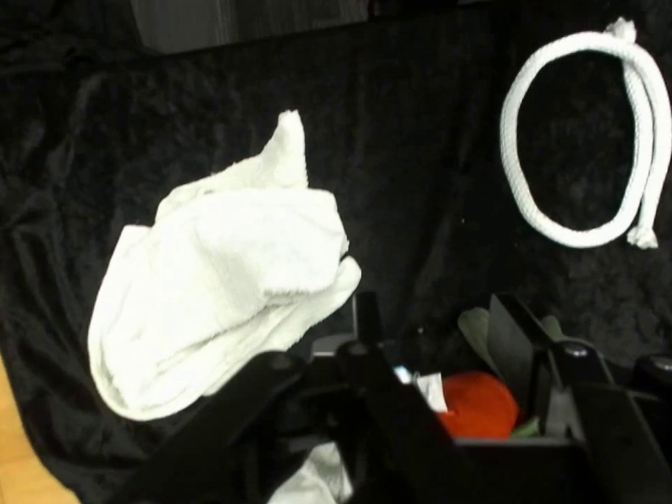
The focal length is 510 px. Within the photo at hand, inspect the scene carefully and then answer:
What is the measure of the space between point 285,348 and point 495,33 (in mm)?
324

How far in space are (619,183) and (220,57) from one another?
14.19 inches

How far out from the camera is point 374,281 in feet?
1.410

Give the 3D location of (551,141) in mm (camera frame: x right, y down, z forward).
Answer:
(187, -97, 445)

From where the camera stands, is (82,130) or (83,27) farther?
(83,27)

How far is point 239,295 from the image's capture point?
1.173 ft

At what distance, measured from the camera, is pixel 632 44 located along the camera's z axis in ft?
1.459

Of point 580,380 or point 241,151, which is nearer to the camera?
point 580,380

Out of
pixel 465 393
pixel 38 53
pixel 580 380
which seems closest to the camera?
pixel 580 380

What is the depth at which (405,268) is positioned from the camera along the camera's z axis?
1.418ft

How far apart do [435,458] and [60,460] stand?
0.416m

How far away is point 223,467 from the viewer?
87mm

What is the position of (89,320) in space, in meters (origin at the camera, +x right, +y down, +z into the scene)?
(-0.196, 0.054, 0.411)

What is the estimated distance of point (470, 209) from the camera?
0.438 m

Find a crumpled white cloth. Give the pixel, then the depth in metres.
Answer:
(223, 273), 0.366 metres

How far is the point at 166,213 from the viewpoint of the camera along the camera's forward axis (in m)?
0.410

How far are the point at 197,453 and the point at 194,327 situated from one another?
0.285m

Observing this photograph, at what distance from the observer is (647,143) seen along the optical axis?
0.446 m
